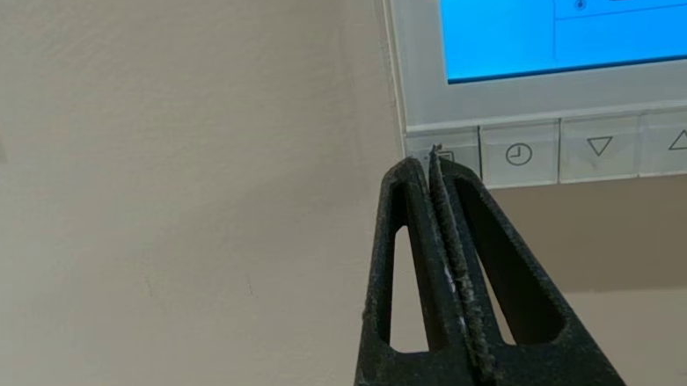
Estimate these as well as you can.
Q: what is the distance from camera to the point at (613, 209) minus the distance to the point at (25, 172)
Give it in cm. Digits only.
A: -2.2
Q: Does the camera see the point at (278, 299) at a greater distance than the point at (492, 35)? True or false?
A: True
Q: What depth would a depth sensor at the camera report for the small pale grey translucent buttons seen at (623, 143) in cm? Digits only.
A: 11.0
